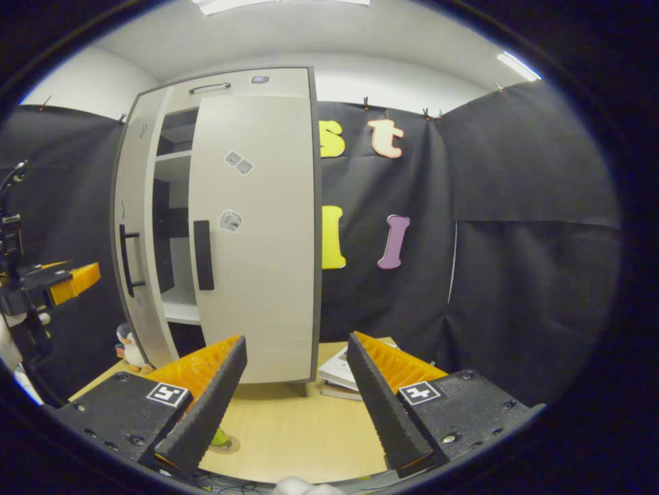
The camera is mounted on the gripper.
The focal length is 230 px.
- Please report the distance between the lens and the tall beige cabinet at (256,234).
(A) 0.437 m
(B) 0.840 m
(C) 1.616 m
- A
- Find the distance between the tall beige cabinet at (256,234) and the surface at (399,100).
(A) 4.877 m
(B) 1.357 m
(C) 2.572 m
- B
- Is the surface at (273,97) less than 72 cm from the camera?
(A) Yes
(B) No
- A
